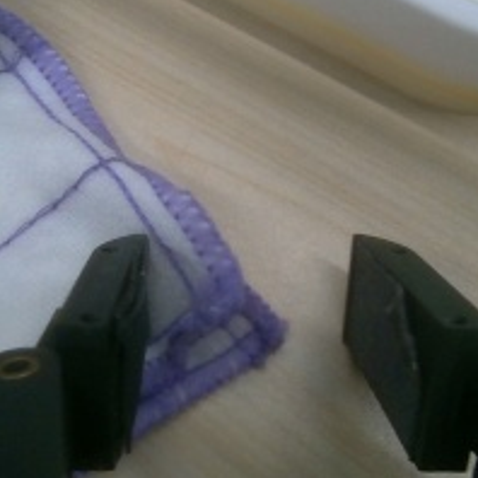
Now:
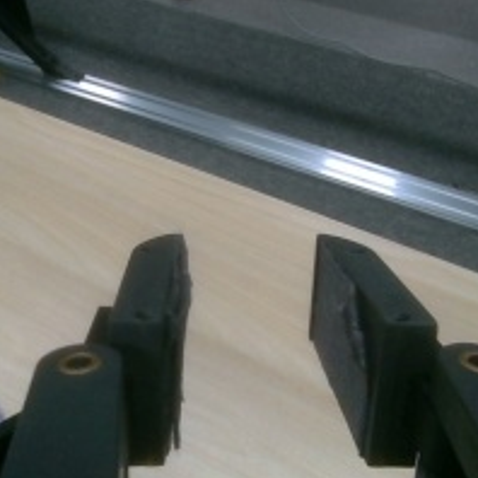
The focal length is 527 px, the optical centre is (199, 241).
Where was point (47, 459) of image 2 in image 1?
on the gripper
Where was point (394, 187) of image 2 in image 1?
out of view
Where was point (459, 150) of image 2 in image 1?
out of view
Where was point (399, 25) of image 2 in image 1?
out of view
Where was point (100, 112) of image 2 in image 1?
out of view
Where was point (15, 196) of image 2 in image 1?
out of view
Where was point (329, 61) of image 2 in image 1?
out of view
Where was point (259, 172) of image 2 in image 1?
out of view
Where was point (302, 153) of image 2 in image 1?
out of view
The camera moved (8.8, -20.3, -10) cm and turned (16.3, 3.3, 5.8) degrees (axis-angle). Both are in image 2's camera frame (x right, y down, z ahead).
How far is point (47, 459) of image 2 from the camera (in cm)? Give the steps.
Same point in image 1: it moves with the camera, so can't triangulate
Estimated depth ≈ 5.2 cm
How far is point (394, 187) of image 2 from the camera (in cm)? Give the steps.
Same point in image 1: out of view, so can't triangulate
Estimated depth ≈ 114.6 cm
